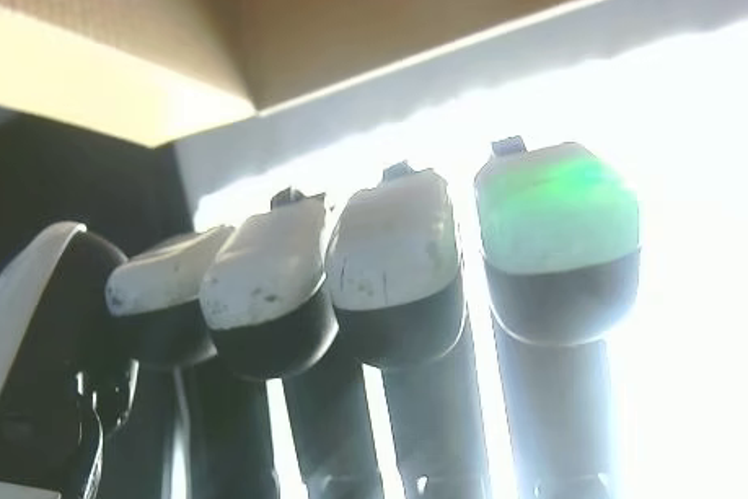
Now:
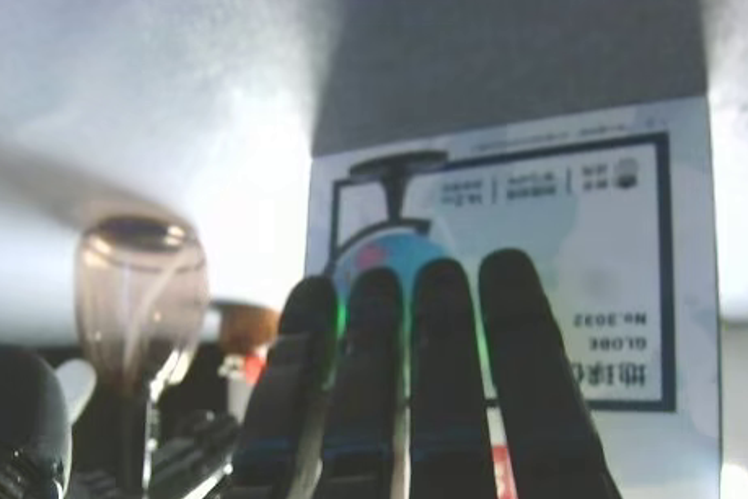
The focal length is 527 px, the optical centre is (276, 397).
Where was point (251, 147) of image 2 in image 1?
out of view
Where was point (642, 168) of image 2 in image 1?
out of view
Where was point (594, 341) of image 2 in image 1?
out of view
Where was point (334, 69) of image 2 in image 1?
out of view
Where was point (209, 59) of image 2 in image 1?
out of view
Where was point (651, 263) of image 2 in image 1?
out of view
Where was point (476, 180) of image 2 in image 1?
out of view
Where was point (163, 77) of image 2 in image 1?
out of view
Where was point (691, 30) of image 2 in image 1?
out of view
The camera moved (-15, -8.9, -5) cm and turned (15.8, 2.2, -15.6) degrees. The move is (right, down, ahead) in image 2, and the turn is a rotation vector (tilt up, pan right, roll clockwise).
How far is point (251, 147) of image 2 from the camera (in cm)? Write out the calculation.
In image 1: out of view, so can't triangulate
Depth by eye ≈ 24.3 cm
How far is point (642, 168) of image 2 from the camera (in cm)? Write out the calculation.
In image 1: out of view, so can't triangulate
Depth by eye ≈ 17.8 cm
